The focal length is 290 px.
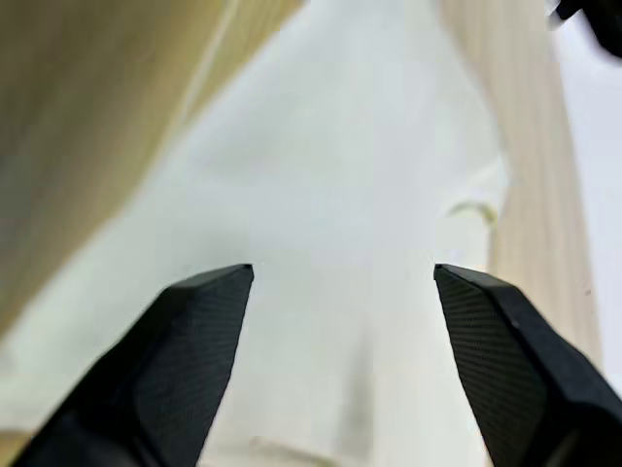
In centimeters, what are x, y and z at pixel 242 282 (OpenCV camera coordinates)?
(-2.3, 1.0, 9.3)

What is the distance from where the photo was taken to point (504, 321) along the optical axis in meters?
0.060

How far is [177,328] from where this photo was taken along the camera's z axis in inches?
2.39

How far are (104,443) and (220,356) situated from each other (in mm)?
29

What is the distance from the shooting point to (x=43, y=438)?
0.045m

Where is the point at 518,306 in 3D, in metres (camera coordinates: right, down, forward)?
(0.044, 0.012, 0.064)

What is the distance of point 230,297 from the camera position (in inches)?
3.36

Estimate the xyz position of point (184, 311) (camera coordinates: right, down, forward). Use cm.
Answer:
(-2.8, 1.3, 6.3)

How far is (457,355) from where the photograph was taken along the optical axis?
0.281 ft

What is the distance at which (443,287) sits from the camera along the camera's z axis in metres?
0.093

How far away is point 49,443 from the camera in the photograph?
4.5 centimetres

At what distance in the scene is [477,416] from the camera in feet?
0.244

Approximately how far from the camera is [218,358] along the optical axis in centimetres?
7.5
